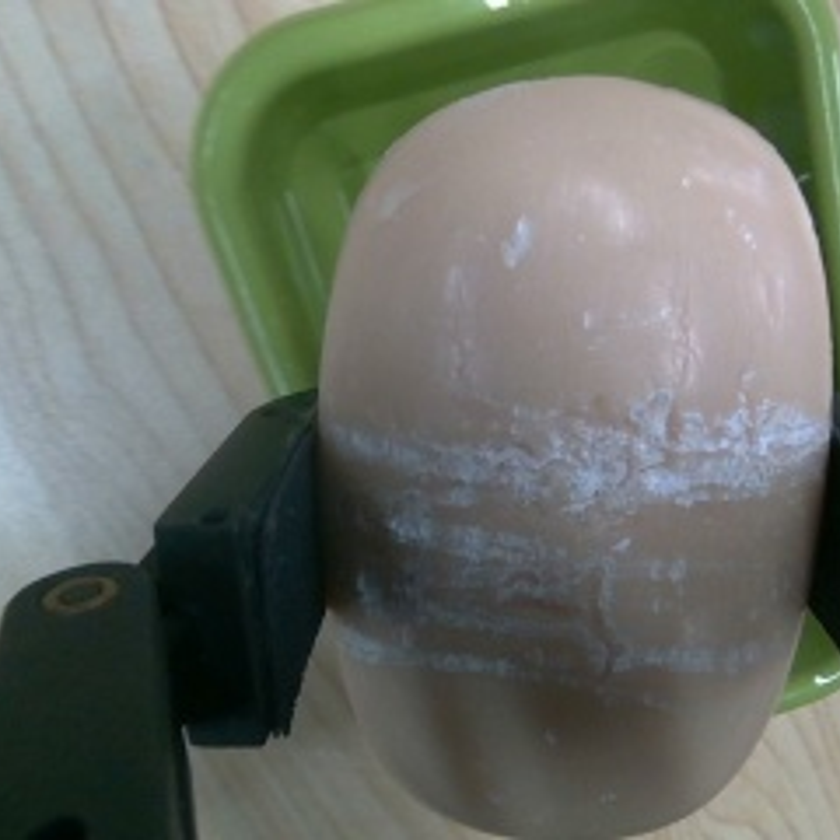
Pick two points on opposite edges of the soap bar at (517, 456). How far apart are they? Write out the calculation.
Physical span ≈ 5.5 cm
Edge pixels: (320, 456), (824, 456)
Apparent span = 824 − 320 = 504 px
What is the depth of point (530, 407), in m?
0.071
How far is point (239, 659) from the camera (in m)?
0.069
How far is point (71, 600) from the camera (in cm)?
6.6
